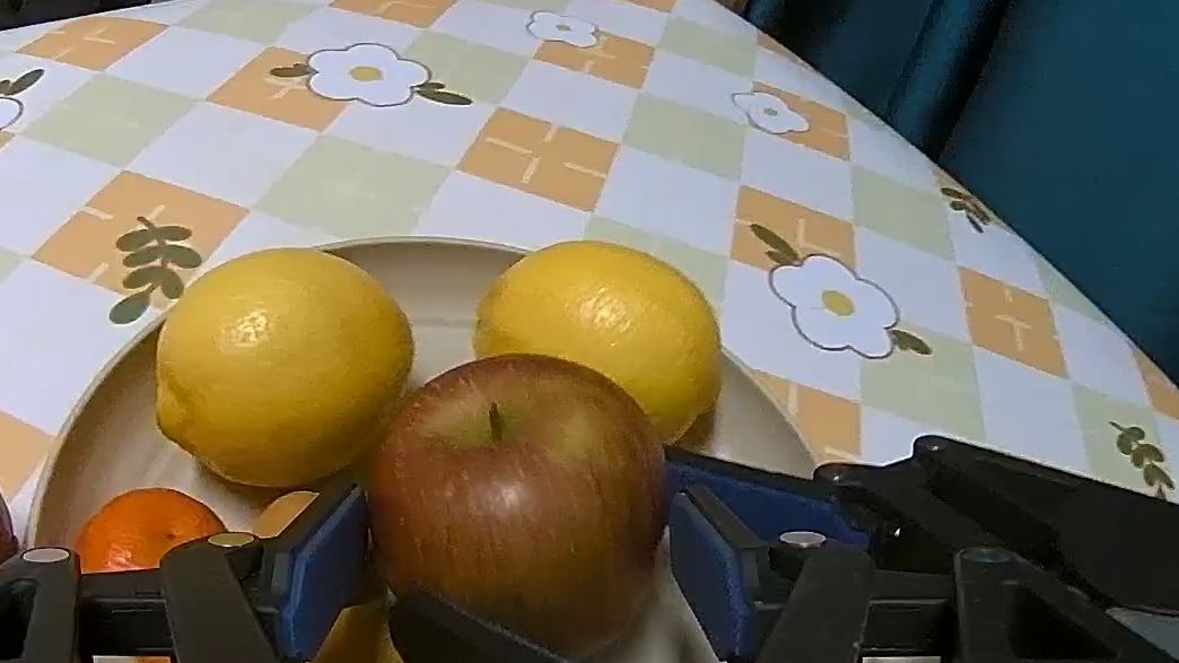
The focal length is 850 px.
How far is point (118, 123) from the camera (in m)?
0.306
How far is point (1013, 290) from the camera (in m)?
0.354
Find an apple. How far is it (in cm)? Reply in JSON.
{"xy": [517, 478], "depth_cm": 13.4}
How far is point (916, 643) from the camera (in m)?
0.088
